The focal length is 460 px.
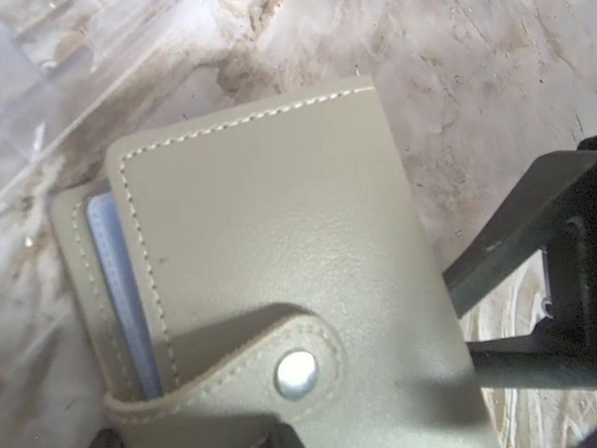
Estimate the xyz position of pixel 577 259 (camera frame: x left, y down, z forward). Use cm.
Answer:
(-7.4, 0.8, 14.9)

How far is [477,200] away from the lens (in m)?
0.225

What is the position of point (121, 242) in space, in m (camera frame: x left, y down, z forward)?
(0.039, 0.004, 0.096)

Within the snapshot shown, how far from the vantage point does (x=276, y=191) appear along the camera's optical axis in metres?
0.096

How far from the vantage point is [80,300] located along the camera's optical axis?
0.094 m

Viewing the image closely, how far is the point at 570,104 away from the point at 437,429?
0.923 ft

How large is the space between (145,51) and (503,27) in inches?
9.42

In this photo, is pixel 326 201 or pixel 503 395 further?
pixel 503 395

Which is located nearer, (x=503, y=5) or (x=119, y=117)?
(x=119, y=117)

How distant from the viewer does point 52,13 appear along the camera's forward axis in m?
0.102

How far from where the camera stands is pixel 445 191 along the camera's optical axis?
0.209m

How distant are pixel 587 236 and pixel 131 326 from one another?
0.409ft

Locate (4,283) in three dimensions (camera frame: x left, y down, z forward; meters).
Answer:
(0.061, 0.012, 0.085)

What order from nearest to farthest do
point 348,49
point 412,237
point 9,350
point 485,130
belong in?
point 9,350 < point 412,237 < point 348,49 < point 485,130

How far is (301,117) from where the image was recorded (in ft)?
0.325

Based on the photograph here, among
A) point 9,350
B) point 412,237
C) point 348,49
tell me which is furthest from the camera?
point 348,49

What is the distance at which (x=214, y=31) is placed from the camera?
13.9 centimetres

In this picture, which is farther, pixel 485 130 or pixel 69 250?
pixel 485 130

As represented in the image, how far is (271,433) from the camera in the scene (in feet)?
0.311

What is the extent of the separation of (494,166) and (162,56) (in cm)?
17.6

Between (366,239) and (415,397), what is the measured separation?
33 mm

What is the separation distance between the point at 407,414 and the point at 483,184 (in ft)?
0.484

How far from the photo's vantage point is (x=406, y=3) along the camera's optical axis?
0.734 ft
